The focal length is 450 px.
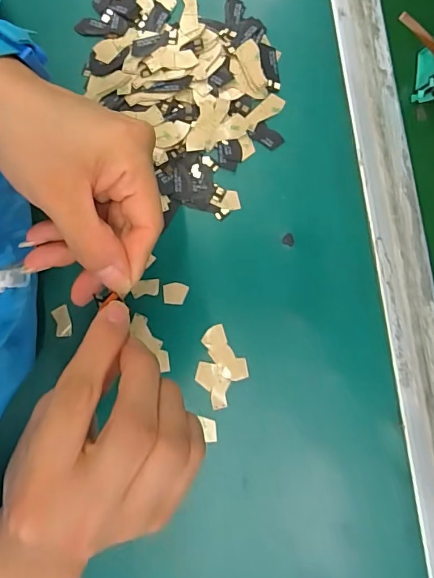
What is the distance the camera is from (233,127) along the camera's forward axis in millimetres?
308

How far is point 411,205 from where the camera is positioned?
0.330m

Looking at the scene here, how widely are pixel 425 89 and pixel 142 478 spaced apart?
0.304m

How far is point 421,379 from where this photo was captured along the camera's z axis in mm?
343

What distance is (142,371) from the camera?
0.666ft

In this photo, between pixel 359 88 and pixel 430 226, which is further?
pixel 430 226

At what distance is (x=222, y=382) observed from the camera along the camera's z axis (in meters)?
0.338

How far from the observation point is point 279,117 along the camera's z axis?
1.048ft

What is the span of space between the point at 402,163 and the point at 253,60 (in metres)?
0.133

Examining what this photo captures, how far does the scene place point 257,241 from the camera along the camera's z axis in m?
0.328

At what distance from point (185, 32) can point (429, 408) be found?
1.026 feet

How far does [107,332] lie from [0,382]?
4.09 inches

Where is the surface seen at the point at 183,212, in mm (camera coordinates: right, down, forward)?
(-25, -60, 325)

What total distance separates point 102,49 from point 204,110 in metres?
0.095

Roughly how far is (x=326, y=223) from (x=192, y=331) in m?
0.121

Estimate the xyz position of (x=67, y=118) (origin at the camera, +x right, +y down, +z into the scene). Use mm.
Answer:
(-69, -79, 189)

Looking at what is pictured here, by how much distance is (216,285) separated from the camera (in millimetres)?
332

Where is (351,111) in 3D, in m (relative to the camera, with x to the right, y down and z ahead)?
(0.101, -0.136, 0.319)

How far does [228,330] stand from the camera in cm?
33.5
